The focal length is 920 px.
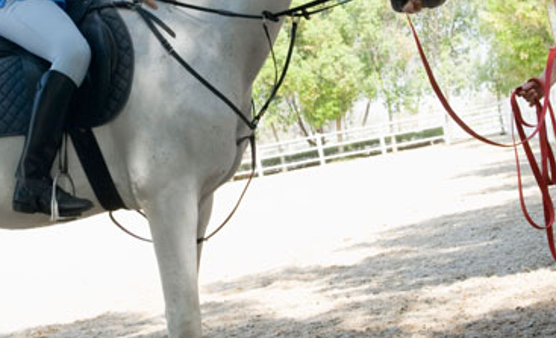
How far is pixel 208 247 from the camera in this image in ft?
44.2

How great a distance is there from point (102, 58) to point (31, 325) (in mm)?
5536

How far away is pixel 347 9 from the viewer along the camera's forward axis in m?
48.9

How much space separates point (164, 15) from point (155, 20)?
58mm

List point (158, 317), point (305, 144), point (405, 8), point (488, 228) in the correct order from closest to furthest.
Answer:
point (405, 8) → point (158, 317) → point (488, 228) → point (305, 144)

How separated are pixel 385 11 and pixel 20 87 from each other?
161ft

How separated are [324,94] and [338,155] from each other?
13382mm

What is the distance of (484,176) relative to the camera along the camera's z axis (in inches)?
688

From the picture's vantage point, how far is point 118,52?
12.6 ft

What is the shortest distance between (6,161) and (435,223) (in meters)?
7.99

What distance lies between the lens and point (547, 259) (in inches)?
289

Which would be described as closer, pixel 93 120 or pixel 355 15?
pixel 93 120

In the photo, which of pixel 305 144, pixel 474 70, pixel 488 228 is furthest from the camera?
pixel 474 70

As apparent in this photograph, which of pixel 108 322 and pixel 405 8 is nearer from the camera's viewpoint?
pixel 405 8

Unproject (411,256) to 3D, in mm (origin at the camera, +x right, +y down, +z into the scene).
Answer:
(1259, 828, 8888)

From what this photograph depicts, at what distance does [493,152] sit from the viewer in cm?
2573

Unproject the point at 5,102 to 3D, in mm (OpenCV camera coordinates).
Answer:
(-1157, -282, 3864)

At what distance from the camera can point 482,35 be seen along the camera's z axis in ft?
190

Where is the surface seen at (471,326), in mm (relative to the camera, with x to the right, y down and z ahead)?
(1119, 909, 5467)

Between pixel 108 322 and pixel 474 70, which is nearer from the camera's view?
pixel 108 322

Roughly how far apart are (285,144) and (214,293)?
27.0 meters

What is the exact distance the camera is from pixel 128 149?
12.5 ft

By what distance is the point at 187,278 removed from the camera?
3.74 metres
